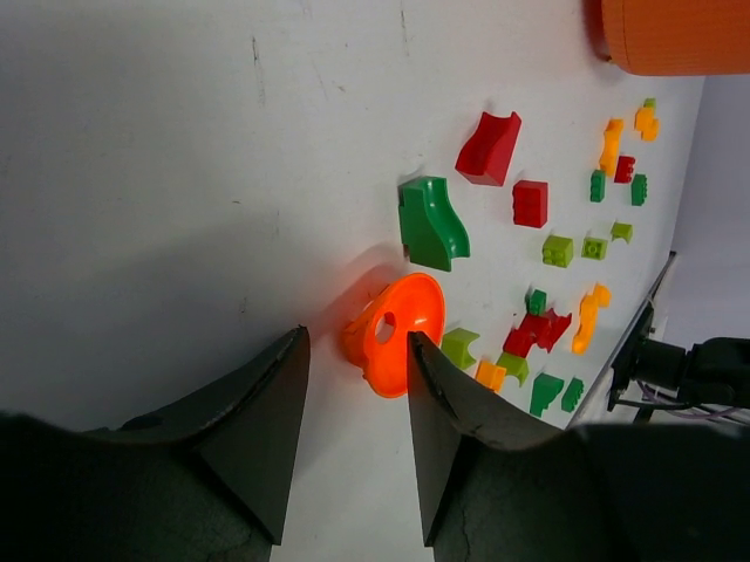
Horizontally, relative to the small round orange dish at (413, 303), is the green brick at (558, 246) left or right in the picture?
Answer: right
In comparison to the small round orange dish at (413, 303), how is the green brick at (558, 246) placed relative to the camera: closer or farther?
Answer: farther
